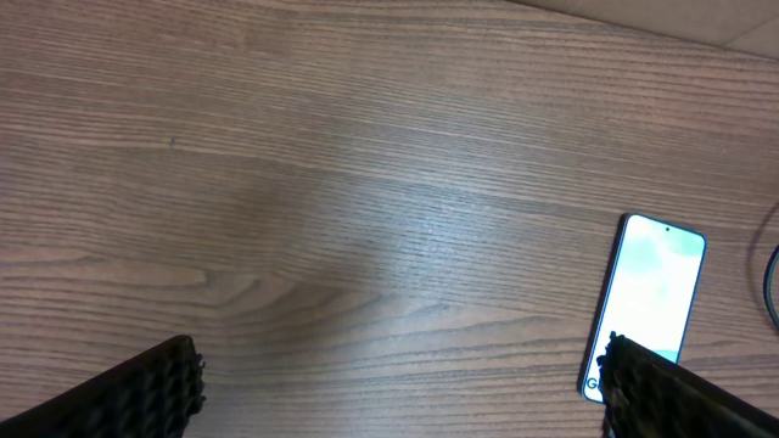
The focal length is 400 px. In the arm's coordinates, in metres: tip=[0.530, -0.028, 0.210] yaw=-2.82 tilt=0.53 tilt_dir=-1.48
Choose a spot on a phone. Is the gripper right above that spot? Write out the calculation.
Phone: at (659, 250)
Where the gripper would land: (352, 278)
Gap right in the picture ≈ 0.254 m
Gap up in the picture ≈ 0.024 m
Picture right, in the arm's axes = (cos(yaw), sin(yaw)) = (cos(-2.82), sin(-2.82)) = (-0.949, -0.316)
Picture up, in the arm's axes = (-sin(yaw), cos(yaw)) = (0.316, -0.949)
Move = gap right · picture right + gap up · picture up = 0.254 · (-0.949, -0.316) + 0.024 · (0.316, -0.949) = (-0.233, -0.103) m
Target = tip + move = (0.530, -0.028) + (-0.233, -0.103) = (0.297, -0.131) m
Distance to move = √((-0.233)² + (-0.103)²) = 0.255 m
Lined up (within 0.02 m)? 0.255 ≥ 0.02, so no
